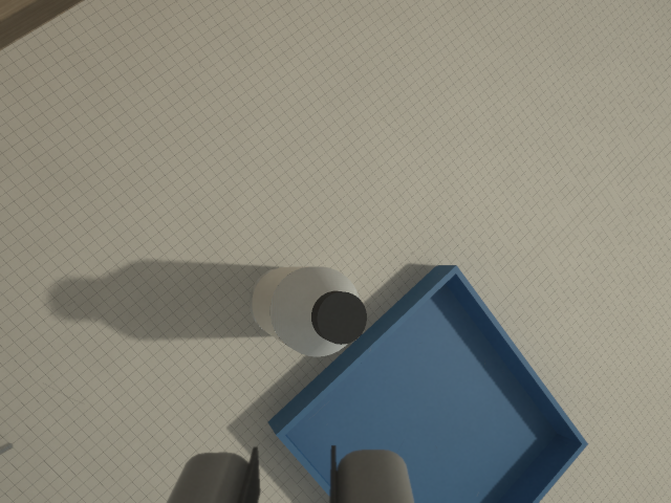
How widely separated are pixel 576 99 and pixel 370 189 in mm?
256

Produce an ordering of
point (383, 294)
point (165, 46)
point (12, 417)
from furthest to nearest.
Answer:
point (383, 294), point (165, 46), point (12, 417)

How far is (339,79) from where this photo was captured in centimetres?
47.3

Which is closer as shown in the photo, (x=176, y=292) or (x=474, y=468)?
(x=176, y=292)

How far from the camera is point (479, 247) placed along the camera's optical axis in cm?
51.2

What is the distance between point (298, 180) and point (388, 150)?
0.092 m

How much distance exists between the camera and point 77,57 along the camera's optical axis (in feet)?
1.338

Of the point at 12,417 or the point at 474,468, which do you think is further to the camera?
the point at 474,468

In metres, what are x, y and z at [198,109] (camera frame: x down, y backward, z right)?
(-0.118, -0.435, -0.113)

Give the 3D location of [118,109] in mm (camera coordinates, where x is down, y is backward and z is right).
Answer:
(-113, -416, -172)

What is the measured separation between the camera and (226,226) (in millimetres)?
439

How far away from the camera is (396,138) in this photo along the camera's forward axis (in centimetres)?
48.9

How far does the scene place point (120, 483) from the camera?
408 mm

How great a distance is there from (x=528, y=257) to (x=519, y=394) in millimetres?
136

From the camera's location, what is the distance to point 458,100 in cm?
51.0

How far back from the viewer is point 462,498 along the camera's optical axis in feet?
1.621

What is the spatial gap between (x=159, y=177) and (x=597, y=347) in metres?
0.464
